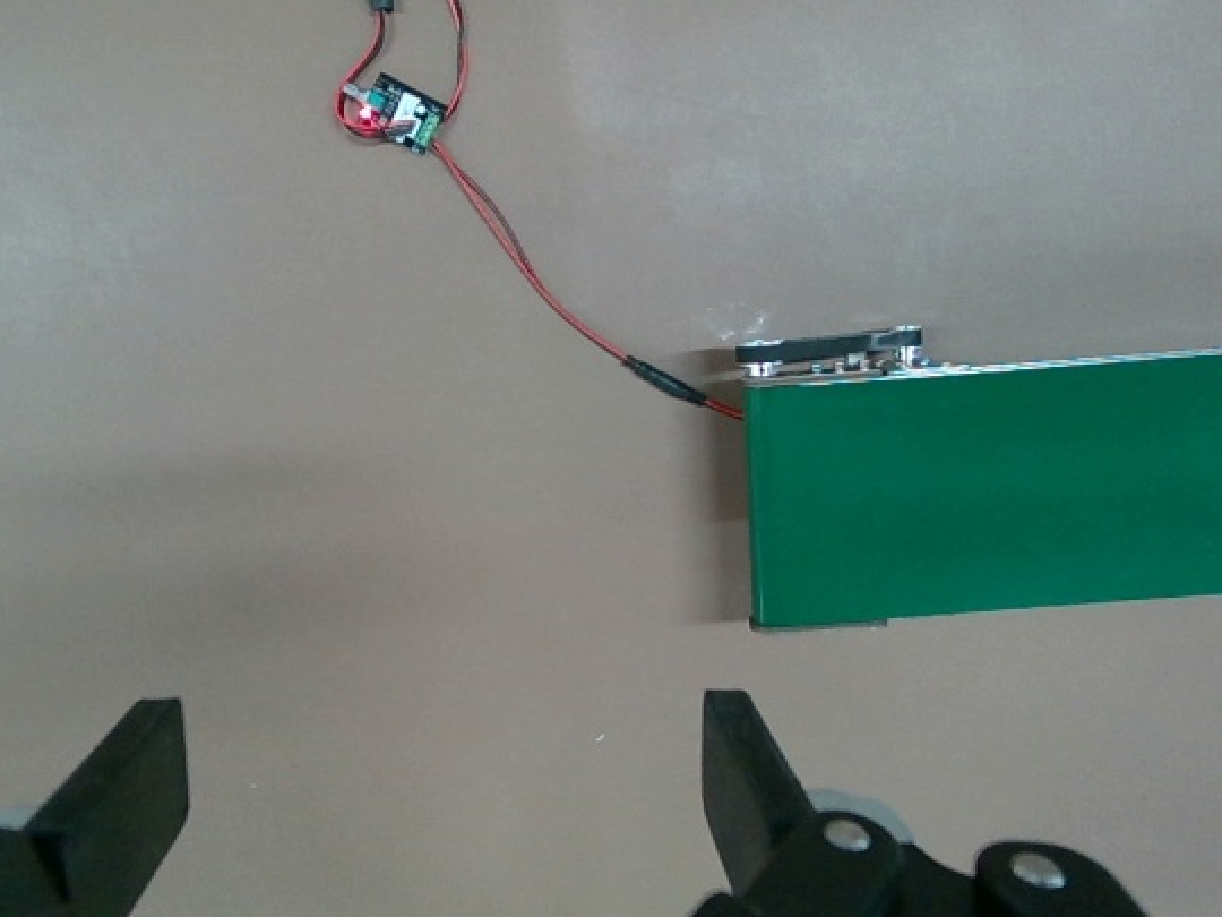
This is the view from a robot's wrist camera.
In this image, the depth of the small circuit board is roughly 22.0 inches.
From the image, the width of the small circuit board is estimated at 1.4 inches.
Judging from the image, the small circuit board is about 2.0 inches long.
